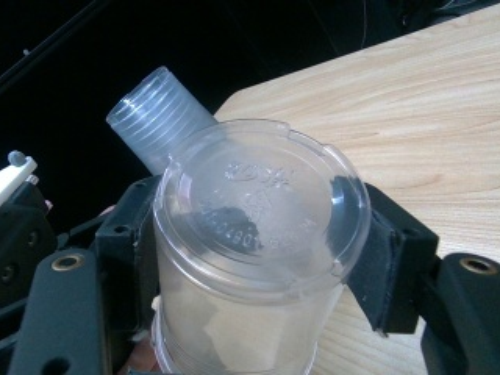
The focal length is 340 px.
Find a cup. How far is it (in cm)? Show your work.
Location: (260, 227)
Endpoints: (156, 246), (361, 248)
Size in the image = √((361 − 156)² + (248 − 246)²) = 205 px
Real size ≈ 5.0 cm
Depth = focal length × real size ÷ size in the image = 340 × 5.0 ÷ 205 = 8.3 cm
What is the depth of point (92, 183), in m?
1.022
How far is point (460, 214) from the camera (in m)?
0.221
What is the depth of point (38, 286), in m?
0.063
